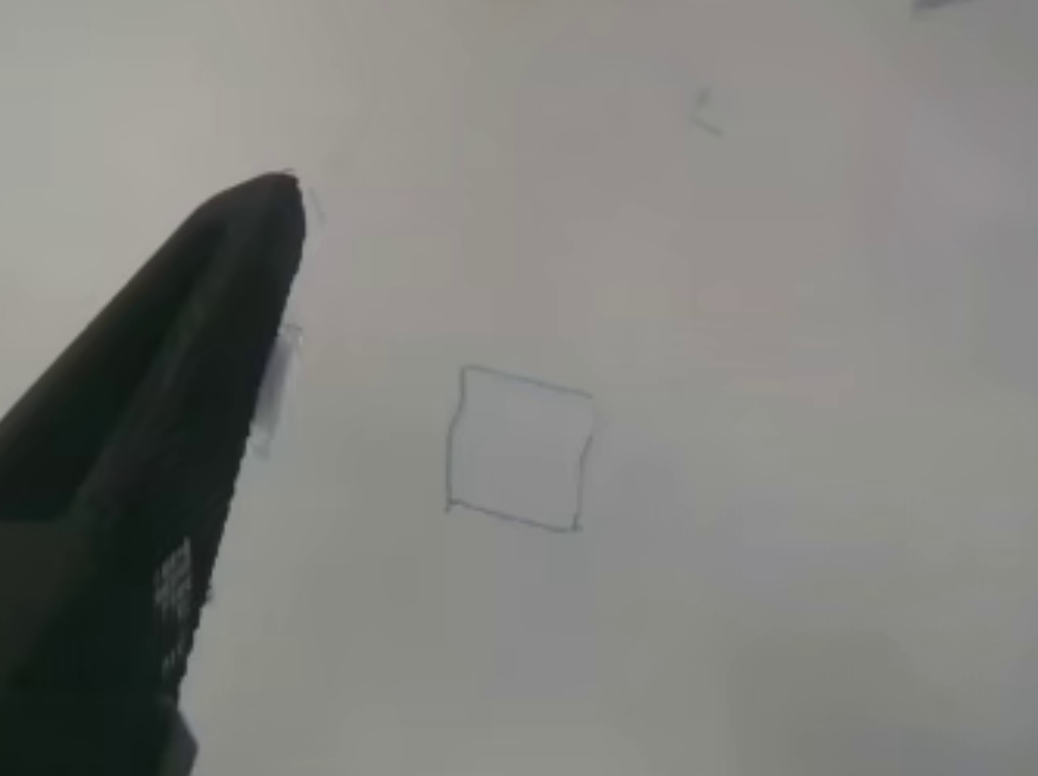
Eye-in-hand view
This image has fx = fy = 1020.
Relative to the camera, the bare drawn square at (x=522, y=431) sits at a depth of 14 in.
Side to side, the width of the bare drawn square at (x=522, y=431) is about 2 in.
